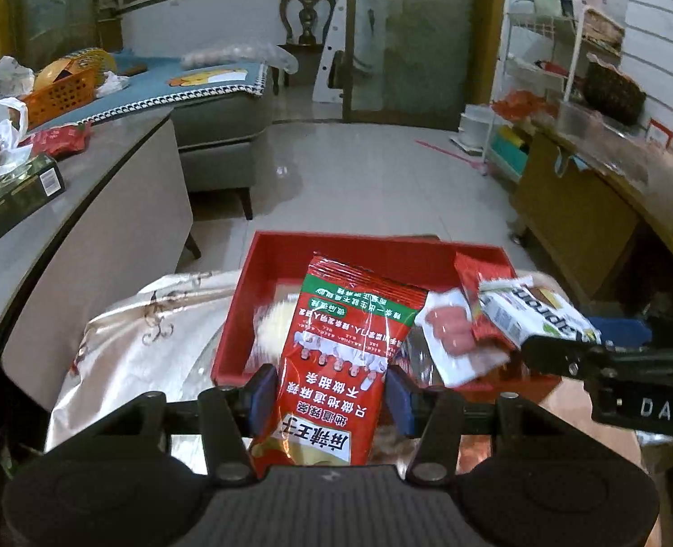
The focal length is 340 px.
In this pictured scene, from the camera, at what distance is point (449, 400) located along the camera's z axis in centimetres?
9.3

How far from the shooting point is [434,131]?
1681 millimetres

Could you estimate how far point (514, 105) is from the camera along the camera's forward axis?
2.913ft

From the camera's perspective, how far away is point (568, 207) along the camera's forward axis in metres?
0.638

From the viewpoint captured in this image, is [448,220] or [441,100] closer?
[448,220]

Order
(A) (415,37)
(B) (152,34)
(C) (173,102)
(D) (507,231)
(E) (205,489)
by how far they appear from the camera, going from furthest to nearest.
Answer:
1. (B) (152,34)
2. (A) (415,37)
3. (D) (507,231)
4. (C) (173,102)
5. (E) (205,489)

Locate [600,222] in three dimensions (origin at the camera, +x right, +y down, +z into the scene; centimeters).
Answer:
(55.6, -11.7, 53.7)

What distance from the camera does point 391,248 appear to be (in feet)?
1.177

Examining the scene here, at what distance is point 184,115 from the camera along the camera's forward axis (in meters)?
0.660

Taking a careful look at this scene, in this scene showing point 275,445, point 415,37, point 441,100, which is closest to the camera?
point 275,445

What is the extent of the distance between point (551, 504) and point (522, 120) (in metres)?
1.179

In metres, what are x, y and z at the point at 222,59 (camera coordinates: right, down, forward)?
(-0.371, -0.722, 0.904)

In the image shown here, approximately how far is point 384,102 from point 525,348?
1815 millimetres

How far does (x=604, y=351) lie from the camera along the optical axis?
10.0cm

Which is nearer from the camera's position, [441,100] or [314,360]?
[314,360]

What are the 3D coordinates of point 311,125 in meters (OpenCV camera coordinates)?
(-0.125, -0.778, 1.633)

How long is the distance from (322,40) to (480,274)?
8.932 ft

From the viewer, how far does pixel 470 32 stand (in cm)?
135.3

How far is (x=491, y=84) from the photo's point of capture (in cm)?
134.0

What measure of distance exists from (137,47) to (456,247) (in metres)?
3.240

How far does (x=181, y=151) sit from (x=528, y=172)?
35.86 inches

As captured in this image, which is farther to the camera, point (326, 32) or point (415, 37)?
point (326, 32)

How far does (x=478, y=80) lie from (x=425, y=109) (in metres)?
0.354
